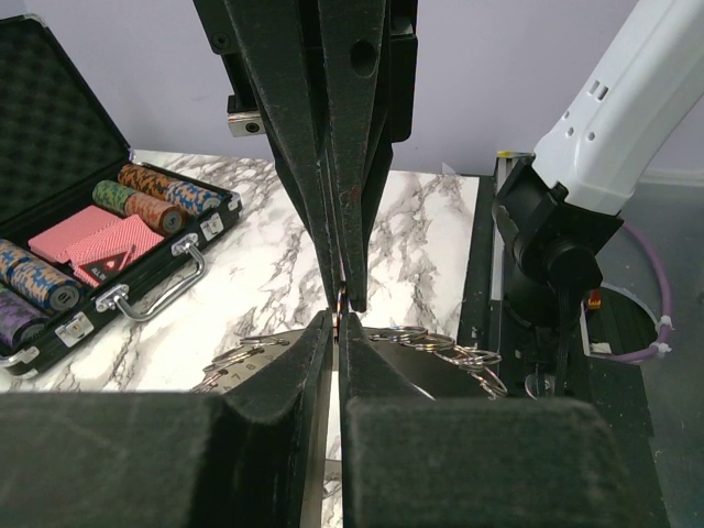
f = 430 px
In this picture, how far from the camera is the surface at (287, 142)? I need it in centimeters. Approximately 13.2 centimeters.
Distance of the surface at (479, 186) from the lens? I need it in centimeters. Approximately 59.0 centimeters.
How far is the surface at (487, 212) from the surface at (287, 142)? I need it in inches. Approximately 18.0 inches.
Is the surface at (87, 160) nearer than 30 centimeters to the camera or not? No.
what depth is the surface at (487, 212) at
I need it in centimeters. Approximately 54.6 centimeters.
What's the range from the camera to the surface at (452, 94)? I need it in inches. Approximately 23.4 inches.
